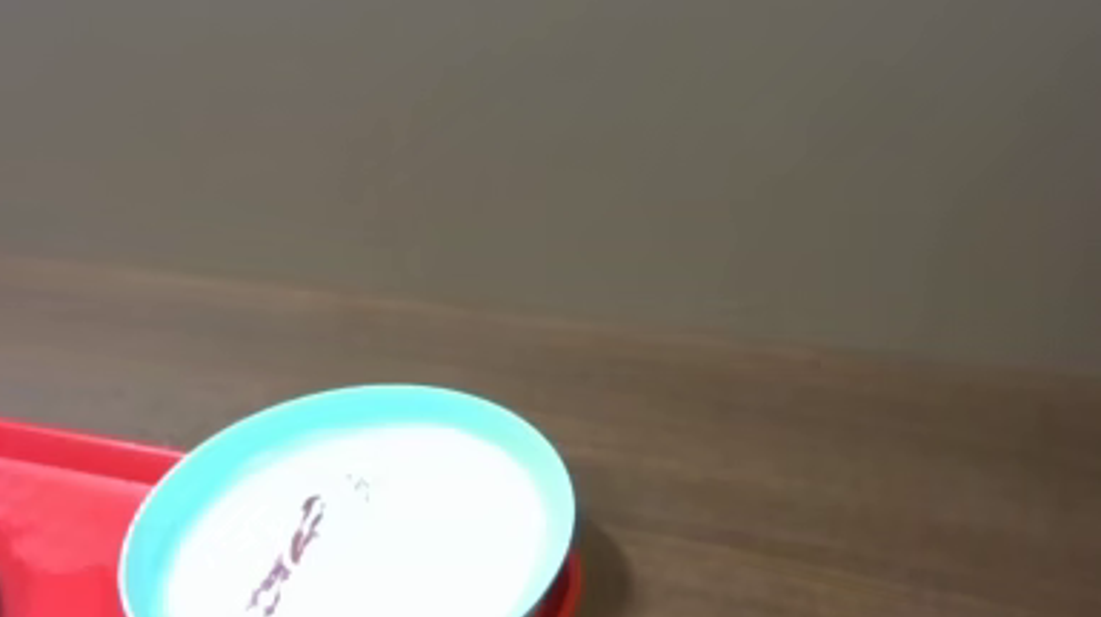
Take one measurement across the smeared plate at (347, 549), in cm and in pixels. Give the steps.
Actual span: about 17.9 cm
Edges: (124, 595), (573, 505)
Span in pixels = sqrt((573 - 124)^2 + (595 - 505)^2) = 458 px
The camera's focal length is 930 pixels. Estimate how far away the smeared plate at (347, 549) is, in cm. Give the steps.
Distance from the camera = focal length * actual span / span in pixels = 930 * 17.9 / 458 = 36.3 cm
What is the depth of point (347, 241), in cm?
68.3
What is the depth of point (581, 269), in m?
0.640
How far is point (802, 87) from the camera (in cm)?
55.2
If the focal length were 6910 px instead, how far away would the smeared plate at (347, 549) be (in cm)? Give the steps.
Distance from the camera = focal length * actual span / span in pixels = 6910 * 17.9 / 458 = 270.1 cm
